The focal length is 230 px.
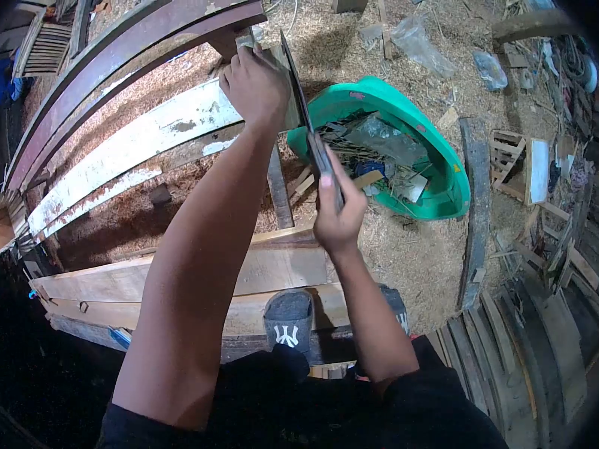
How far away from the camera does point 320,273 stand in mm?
470

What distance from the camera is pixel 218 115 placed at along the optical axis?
34.4 centimetres

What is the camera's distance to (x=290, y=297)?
18.30 inches

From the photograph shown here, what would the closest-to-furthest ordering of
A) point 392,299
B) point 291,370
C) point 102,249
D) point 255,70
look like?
point 255,70, point 291,370, point 392,299, point 102,249

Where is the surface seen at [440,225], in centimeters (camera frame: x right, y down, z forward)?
(69.0, 0.2, 97.7)

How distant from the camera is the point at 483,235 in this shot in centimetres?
91.8

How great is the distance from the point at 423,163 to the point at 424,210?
0.203m

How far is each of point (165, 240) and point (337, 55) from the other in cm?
90.1

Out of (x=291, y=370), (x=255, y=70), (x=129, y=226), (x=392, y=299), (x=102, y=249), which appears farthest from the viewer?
(x=102, y=249)

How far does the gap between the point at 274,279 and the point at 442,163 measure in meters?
0.778

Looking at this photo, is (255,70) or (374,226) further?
(374,226)

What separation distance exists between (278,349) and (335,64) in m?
0.958

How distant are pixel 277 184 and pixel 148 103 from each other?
0.769 m

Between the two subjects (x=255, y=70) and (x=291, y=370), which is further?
(x=291, y=370)

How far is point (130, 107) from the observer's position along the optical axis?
0.708 m

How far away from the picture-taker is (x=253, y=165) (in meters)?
0.239

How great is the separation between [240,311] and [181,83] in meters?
0.886

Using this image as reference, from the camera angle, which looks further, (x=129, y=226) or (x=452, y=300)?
(x=452, y=300)

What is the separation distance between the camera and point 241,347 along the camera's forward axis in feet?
1.774

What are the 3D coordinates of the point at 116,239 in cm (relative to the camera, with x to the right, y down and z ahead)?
(-97.5, 7.1, 94.3)

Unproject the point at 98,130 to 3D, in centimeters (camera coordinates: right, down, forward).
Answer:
(-100.3, -49.2, 75.3)

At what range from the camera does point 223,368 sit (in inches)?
18.36

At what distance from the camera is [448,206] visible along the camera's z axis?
78.0cm
